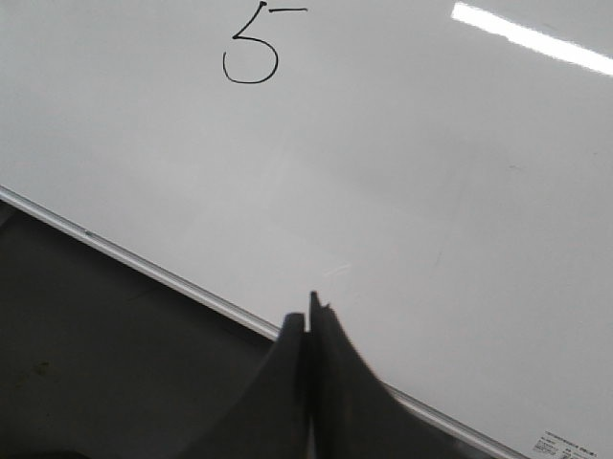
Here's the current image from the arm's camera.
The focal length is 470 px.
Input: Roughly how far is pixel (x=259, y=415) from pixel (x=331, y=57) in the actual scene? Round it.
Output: I get 14 in.
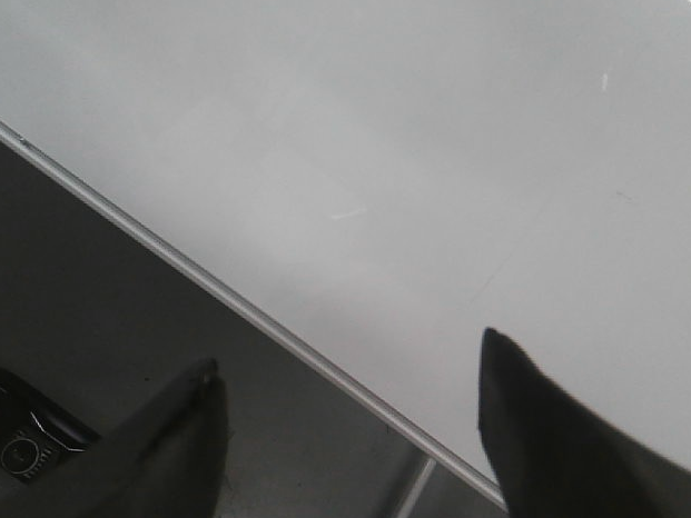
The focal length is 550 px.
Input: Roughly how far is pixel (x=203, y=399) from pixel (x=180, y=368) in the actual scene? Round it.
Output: I get 41 in.
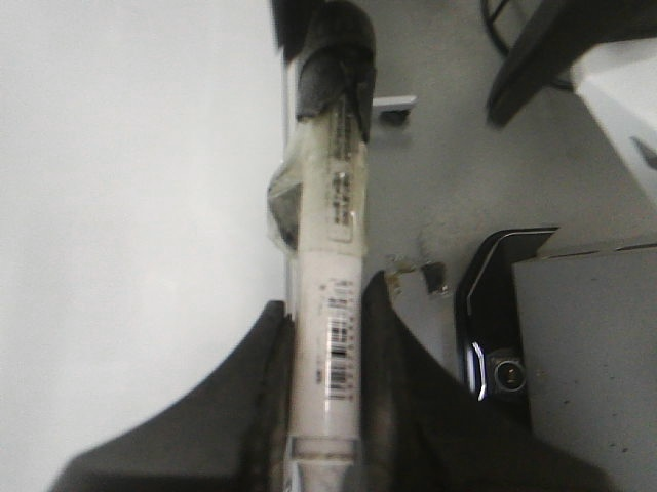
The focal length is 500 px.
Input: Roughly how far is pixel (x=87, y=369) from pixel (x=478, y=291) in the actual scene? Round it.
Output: I get 30 in.
